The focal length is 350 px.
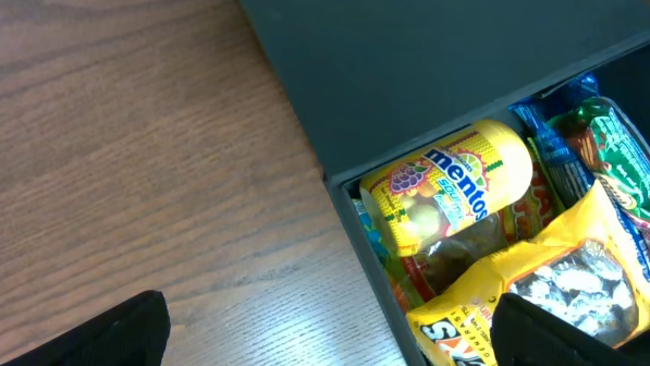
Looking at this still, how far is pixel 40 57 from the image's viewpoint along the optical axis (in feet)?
0.80

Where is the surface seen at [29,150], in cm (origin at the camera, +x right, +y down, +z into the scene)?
(-20.7, -2.2, 24.7)

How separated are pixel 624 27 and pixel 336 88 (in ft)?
0.51

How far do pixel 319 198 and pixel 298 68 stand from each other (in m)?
0.10

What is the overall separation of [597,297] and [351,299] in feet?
0.51

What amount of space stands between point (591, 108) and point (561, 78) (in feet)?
0.20

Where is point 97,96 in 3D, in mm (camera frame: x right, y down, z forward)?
(-160, -61, 248)

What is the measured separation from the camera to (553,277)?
0.663 ft

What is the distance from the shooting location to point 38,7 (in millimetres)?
244

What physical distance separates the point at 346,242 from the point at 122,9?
9.03 inches

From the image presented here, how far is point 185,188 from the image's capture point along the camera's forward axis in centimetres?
25.4

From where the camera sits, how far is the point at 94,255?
0.25 meters

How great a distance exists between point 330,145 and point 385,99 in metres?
0.04

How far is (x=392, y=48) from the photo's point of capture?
7.97 inches

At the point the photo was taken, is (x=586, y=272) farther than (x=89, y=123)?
No

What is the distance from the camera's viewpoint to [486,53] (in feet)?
0.63

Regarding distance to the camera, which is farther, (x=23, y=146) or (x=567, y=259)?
(x=23, y=146)

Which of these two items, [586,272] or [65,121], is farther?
[65,121]

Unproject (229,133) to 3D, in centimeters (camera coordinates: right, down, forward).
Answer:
(-6.9, -3.5, 25.4)

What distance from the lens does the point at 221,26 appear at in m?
0.25

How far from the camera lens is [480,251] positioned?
0.771ft
